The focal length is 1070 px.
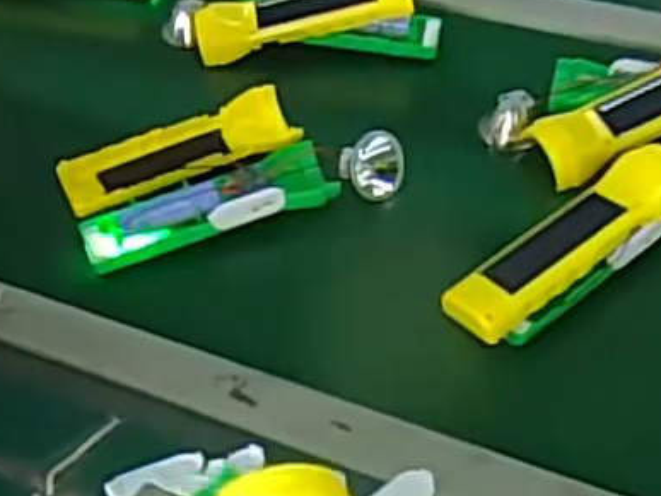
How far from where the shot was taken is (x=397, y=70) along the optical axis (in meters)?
0.85

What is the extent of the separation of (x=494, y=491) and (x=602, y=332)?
0.600ft

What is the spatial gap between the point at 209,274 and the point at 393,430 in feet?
0.61

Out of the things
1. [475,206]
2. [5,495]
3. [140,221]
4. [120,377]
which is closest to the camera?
[5,495]

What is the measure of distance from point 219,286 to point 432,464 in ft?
0.67

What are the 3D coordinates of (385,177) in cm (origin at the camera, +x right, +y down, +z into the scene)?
(3.6, -4.7, 71.9)

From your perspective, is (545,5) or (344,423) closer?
(344,423)

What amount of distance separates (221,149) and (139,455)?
0.27 metres

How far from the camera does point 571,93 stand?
2.553ft

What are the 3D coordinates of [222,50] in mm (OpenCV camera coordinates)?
(-86, -157, 852)

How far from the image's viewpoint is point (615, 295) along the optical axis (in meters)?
0.70

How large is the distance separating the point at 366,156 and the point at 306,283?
0.10m

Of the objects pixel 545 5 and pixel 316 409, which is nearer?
pixel 316 409

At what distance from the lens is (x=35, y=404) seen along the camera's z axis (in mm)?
585

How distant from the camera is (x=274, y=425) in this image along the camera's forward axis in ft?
1.87

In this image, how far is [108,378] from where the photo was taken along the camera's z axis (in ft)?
1.96

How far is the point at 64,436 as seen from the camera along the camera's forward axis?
1.875 ft

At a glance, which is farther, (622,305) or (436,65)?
(436,65)

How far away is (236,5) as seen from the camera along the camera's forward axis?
854mm

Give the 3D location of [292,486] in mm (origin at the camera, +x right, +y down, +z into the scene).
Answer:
(-14, 86, 380)

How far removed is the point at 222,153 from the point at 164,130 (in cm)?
4.6

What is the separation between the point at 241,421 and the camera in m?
0.57

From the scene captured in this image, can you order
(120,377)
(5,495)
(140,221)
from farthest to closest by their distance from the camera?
1. (140,221)
2. (120,377)
3. (5,495)
